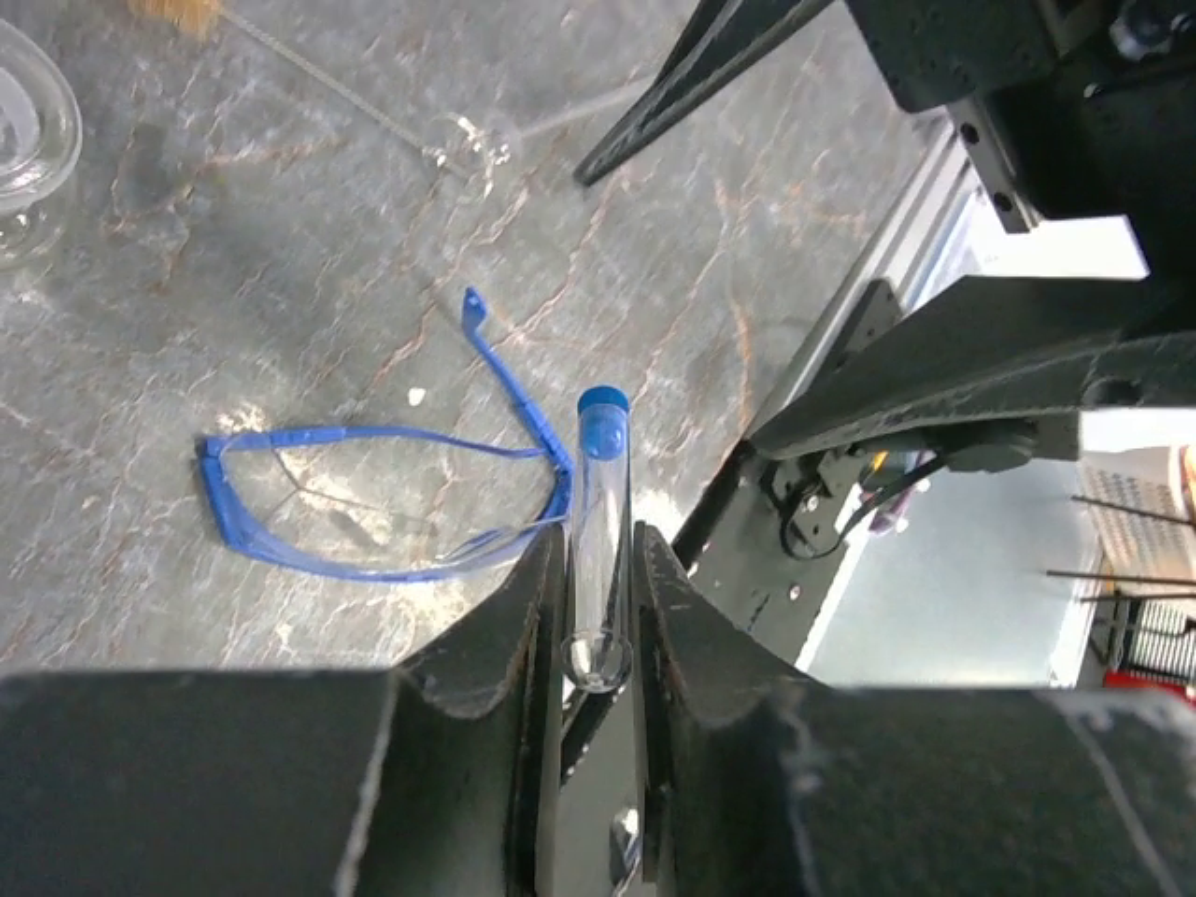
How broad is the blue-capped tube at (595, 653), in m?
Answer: 0.011 metres or so.
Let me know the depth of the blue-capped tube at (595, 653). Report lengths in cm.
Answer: I'd say 12.1 centimetres.
